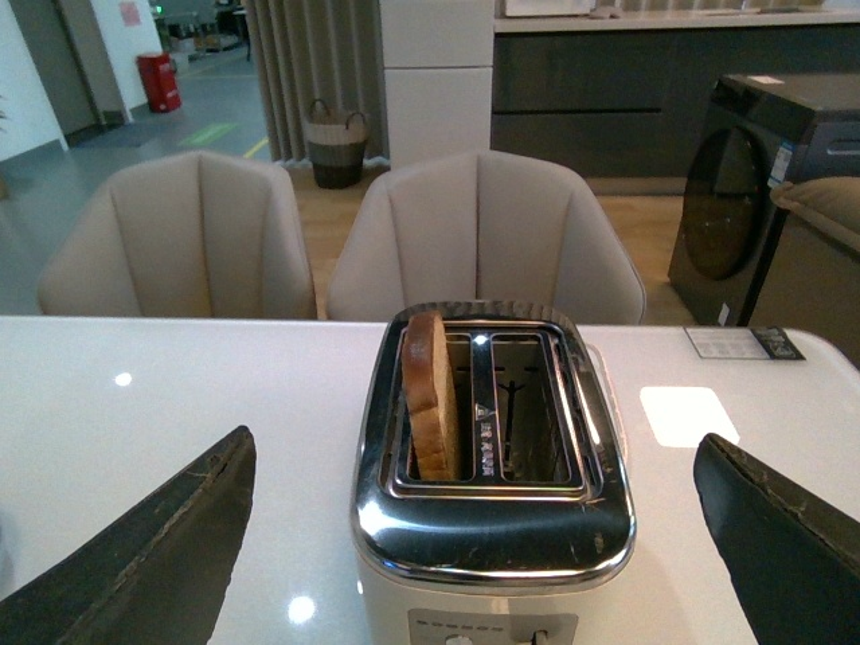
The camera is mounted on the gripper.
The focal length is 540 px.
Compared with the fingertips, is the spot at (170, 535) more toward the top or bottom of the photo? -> The spot at (170, 535) is nearer the bottom of the photo than the fingertips.
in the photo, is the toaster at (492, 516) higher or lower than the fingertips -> The toaster at (492, 516) is lower in the photo.
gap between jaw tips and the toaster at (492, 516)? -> About 0.19 m straight-line.
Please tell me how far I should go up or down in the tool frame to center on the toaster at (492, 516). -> You'd move 0.15 m down.
